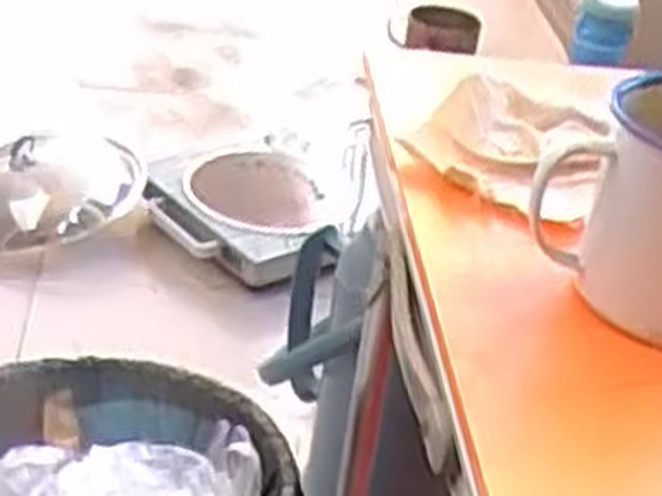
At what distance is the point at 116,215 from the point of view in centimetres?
152.1

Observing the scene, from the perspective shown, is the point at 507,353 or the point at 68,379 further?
the point at 68,379

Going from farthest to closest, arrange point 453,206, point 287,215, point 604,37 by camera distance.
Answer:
point 287,215, point 604,37, point 453,206

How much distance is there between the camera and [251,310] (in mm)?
1457

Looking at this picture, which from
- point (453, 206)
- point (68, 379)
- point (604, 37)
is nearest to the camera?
point (453, 206)

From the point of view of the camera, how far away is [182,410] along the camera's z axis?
0.978m

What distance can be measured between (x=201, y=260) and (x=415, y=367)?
93.4 cm

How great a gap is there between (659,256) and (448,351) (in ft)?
0.328

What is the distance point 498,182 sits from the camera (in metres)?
0.665

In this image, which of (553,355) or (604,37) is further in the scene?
(604,37)

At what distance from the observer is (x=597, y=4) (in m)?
1.048

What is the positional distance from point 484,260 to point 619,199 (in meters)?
0.091

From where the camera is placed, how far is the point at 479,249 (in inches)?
24.61

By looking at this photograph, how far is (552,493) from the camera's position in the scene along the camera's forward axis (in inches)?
18.87

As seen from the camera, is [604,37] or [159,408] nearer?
[159,408]

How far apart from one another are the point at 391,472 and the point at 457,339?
18.97 inches

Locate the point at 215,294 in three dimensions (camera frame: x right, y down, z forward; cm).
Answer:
(-13.8, 5.6, 147.4)

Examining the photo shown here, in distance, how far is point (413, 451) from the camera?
3.270ft

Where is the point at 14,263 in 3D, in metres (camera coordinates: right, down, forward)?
(-0.382, 0.019, 1.491)

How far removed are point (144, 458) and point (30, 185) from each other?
716mm

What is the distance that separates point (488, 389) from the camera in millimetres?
532

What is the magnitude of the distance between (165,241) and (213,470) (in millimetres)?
659

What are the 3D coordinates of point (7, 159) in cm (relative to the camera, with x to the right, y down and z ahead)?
(-39.3, -10.7, 150.8)
